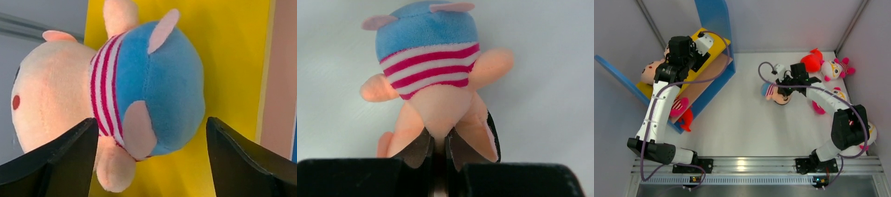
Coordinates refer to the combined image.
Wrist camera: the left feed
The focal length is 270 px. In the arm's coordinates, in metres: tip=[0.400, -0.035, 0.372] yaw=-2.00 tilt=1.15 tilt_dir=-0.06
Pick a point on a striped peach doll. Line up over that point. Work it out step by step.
Striped peach doll: pixel (146, 89)
Going straight down, the gripper lands at: (158, 125)
Error right in the image: about -0.005 m
Error up in the image: about 0.020 m
Image right, in the arm's axes = (cos(yaw), sin(yaw)) = (cos(-2.00), sin(-2.00)) = (-0.416, -0.909)
Image up, in the arm's axes = (-sin(yaw), cos(yaw)) = (0.909, -0.416)
Move = error right * image right + error up * image up = -0.005 * (-0.416, -0.909) + 0.020 * (0.909, -0.416) = (0.020, -0.004) m
New position = tip + move = (0.400, -0.035) + (0.020, -0.004) = (0.420, -0.039) m
Distance to move = sqrt(0.020^2 + (-0.004)^2) = 0.02040 m
Lined up before moving (within 0.02 m)? 0.02040 >= 0.02, so no
